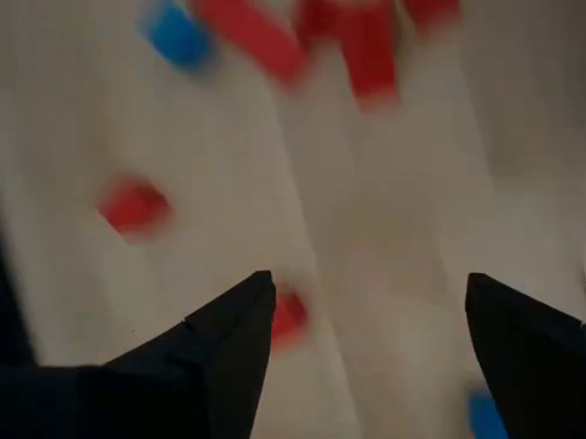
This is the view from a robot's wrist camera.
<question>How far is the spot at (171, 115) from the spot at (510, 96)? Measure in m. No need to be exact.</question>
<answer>My estimate is 0.24 m.</answer>
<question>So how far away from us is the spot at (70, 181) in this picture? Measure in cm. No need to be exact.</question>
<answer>Somewhere near 33 cm.</answer>
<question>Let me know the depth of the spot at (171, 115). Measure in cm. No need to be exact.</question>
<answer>I'd estimate 31 cm.</answer>
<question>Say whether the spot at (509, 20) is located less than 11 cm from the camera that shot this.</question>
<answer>no</answer>
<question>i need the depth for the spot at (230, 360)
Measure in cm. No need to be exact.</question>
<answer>About 7 cm.</answer>
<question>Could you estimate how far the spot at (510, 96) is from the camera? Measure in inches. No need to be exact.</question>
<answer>The spot at (510, 96) sits about 10 in away.</answer>
